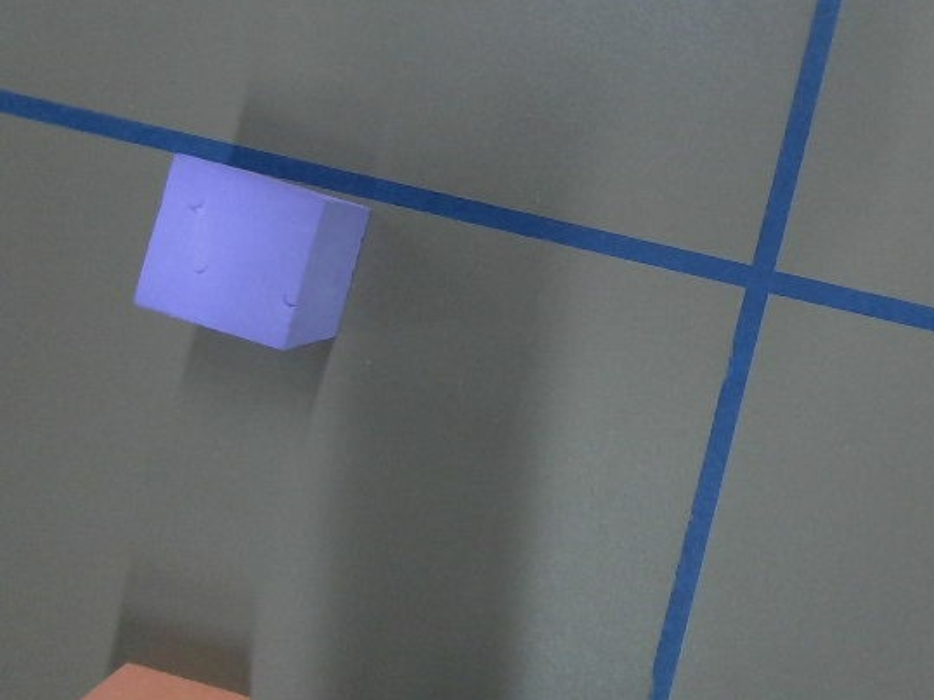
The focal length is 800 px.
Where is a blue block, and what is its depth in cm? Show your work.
Position in the image: (252, 253)
Edges: (155, 229), (348, 284)
Apparent span = sqrt((348 - 155)^2 + (284 - 229)^2) = 201 px
Real span: about 7.9 cm
Depth = focal length * real span / apparent span = 800 * 7.9 / 201 = 31.4 cm
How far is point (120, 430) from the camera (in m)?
0.37
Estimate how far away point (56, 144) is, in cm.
36.7
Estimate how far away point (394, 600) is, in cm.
36.1
